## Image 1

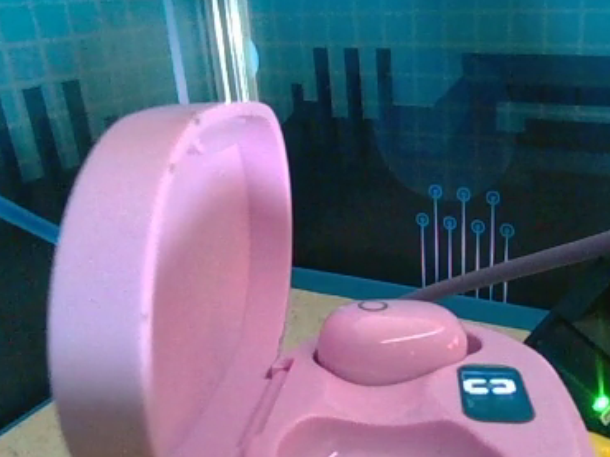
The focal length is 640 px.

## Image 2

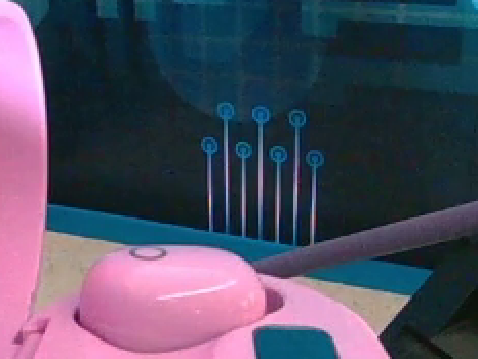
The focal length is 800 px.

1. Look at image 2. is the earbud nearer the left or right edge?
left
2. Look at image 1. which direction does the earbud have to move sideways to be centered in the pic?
left
